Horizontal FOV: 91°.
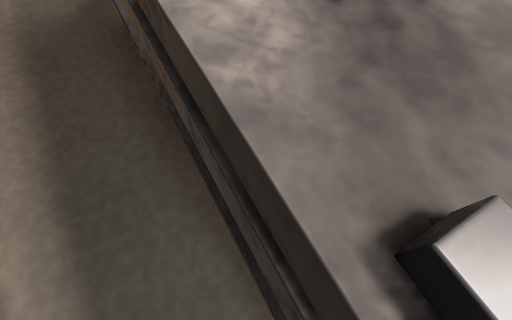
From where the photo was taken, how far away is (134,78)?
1.374m

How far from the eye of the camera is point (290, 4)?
237 mm

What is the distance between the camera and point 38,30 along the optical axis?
148.3cm

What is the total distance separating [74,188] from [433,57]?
1248 millimetres

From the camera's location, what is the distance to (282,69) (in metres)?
0.192

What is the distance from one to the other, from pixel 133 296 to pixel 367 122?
3.302 feet

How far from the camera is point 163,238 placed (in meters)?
0.987

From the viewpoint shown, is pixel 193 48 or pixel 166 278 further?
pixel 166 278

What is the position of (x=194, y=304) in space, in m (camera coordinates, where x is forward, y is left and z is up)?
(0.889, 0.217, -0.510)

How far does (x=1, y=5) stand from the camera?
1558 mm

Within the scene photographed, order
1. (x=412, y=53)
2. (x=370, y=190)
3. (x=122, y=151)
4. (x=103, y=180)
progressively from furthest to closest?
(x=122, y=151) > (x=103, y=180) > (x=412, y=53) > (x=370, y=190)

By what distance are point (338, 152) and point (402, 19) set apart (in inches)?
7.04

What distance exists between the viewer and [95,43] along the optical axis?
4.845ft

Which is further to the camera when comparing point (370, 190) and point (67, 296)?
point (67, 296)

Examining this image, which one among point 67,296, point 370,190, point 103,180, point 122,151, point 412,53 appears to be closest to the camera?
point 370,190

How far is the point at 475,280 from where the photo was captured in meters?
0.100

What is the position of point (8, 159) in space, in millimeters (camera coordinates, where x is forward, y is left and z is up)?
(1082, 1062, 2)

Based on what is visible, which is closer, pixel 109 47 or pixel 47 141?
pixel 47 141

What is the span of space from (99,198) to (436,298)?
1179mm

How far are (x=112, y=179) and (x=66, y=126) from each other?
0.381 meters

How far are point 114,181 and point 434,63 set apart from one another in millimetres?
1163

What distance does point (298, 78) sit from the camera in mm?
189

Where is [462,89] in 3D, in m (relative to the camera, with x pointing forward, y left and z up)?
(0.201, -0.165, 0.056)
